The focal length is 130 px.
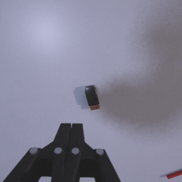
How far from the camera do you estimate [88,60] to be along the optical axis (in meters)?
0.18

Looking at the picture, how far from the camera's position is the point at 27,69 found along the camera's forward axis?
0.18 m

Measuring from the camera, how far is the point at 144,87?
0.634ft

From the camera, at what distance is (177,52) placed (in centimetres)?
17.5

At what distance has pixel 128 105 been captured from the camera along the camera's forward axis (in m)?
0.20

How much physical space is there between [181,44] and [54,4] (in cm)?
16.2

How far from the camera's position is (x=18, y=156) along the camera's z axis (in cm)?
25.0

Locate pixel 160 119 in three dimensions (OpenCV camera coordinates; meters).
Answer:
(0.109, 0.045, 0.214)

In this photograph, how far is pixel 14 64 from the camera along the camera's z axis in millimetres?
181

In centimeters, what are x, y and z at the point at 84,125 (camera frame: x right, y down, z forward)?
(-1.1, 5.7, 22.0)

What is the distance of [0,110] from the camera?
8.27 inches

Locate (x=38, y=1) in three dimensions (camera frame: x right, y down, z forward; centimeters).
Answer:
(-6.2, -10.5, 15.2)

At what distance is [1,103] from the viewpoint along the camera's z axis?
205 mm
